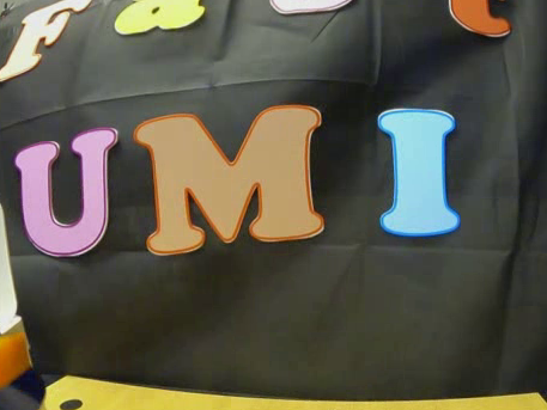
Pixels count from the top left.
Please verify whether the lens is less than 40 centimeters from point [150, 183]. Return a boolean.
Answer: false
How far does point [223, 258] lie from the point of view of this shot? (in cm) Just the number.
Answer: 78.0
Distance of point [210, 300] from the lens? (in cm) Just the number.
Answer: 77.6
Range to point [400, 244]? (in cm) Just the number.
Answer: 72.7
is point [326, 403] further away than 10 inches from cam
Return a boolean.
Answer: true
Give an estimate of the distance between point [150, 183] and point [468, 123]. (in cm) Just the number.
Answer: 66.2
